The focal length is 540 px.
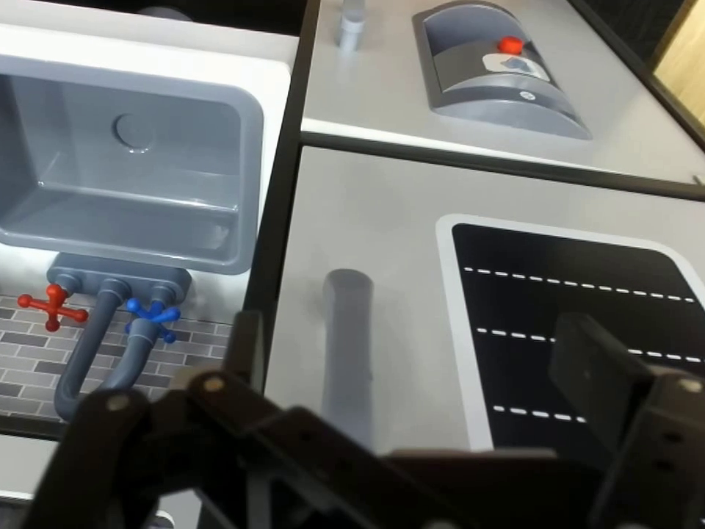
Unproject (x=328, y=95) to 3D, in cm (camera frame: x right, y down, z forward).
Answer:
(-1.6, -11.4, 36.1)

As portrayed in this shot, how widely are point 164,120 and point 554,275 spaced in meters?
0.37

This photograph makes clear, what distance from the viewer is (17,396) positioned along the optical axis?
466mm

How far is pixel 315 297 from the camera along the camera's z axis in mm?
234

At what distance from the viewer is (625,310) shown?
0.26 metres

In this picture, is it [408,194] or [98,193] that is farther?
[98,193]

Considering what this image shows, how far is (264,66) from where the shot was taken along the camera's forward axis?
0.38 meters

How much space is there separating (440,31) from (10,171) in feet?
1.35

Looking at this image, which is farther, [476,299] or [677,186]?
[677,186]

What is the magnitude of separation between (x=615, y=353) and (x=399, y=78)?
1.003 feet

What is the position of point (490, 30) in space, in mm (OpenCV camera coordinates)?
(118, -201, 475)

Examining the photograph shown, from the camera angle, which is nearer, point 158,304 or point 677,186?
point 677,186

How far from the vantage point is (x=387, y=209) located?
288 millimetres

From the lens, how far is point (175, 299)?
1.643ft

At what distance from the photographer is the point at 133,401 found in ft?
0.34

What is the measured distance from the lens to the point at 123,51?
363 millimetres

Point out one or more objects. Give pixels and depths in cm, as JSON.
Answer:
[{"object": "grey door handle", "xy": [347, 357], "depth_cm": 17.9}]

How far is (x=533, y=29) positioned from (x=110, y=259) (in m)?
0.46
